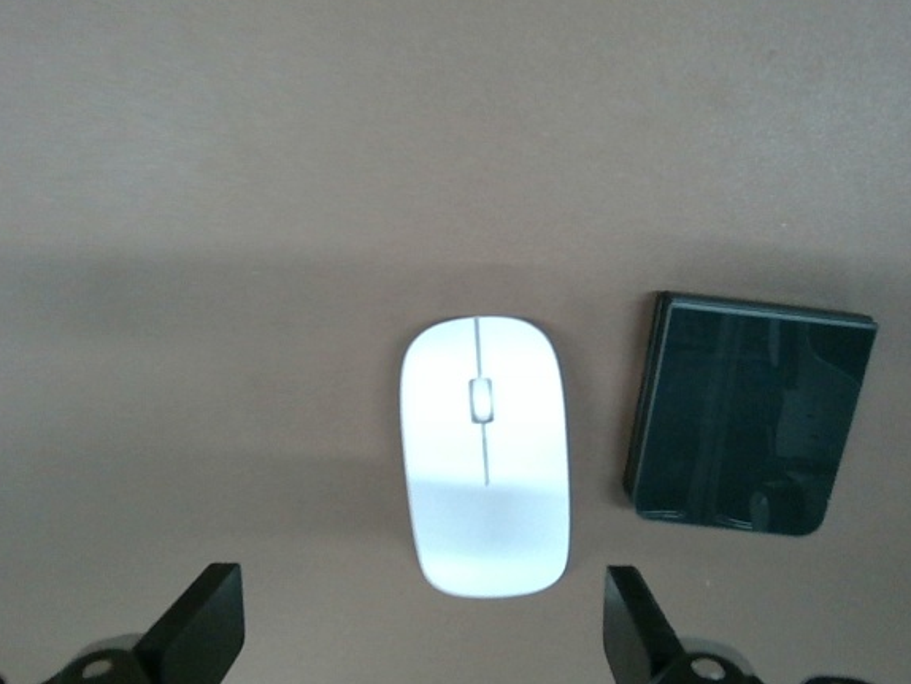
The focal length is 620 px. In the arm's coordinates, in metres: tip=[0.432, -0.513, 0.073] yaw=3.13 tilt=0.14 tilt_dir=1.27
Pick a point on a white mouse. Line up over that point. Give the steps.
White mouse: at (484, 456)
Spot straight below the gripper: (440, 501)
Gap right in the picture ≈ 0.017 m
Gap up in the picture ≈ 0.017 m
Picture right, in the arm's axes = (cos(yaw), sin(yaw)) = (cos(3.13), sin(3.13)) = (-1.000, 0.012)
Picture up, in the arm's axes = (-sin(yaw), cos(yaw)) = (-0.012, -1.000)
Move = gap right × picture right + gap up × picture up = 0.017 × (-1.000, 0.012) + 0.017 × (-0.012, -1.000) = (-0.017, -0.017) m
Goal = tip + move = (0.432, -0.513) + (-0.017, -0.017) = (0.415, -0.530) m
Distance to move = √((-0.017)² + (-0.017)²) = 0.024 m
Lined up already (within 0.02 m)? 0.024 ≥ 0.02, so no
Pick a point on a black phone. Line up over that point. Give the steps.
Black phone: at (749, 411)
Spot straight below the gripper: (440, 501)
Gap right in the picture ≈ 0.111 m
Gap up in the picture ≈ 0.031 m
Picture right, in the arm's axes = (cos(yaw), sin(yaw)) = (cos(3.13), sin(3.13)) = (-1.000, 0.012)
Picture up, in the arm's axes = (-sin(yaw), cos(yaw)) = (-0.012, -1.000)
Move = gap right × picture right + gap up × picture up = 0.111 × (-1.000, 0.012) + 0.031 × (-0.012, -1.000) = (-0.111, -0.030) m
Goal = tip + move = (0.432, -0.513) + (-0.111, -0.030) = (0.321, -0.543) m
Distance to move = √((-0.111)² + (-0.030)²) = 0.115 m
Lined up already (within 0.02 m)? 0.115 ≥ 0.02, so no
